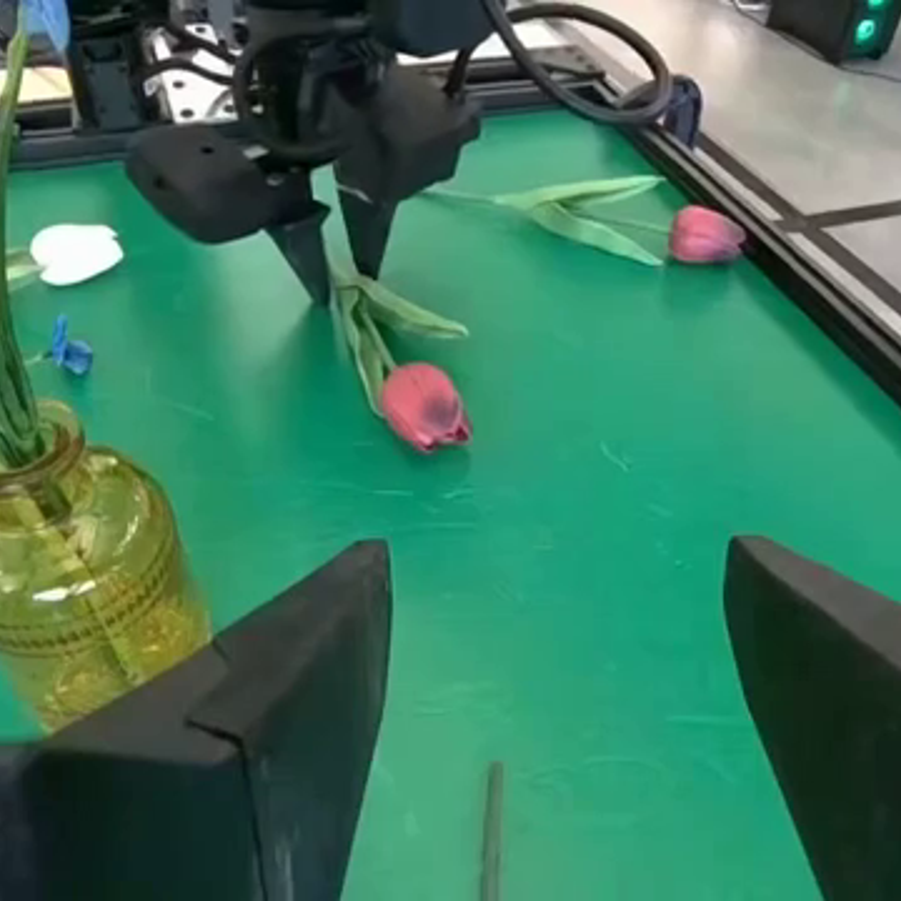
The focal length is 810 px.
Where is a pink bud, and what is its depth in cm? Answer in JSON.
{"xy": [419, 399], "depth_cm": 37.4}
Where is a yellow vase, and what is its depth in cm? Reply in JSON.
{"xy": [63, 571], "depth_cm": 21.8}
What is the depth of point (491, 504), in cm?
36.1
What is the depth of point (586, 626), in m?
0.320
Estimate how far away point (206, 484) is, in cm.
36.2
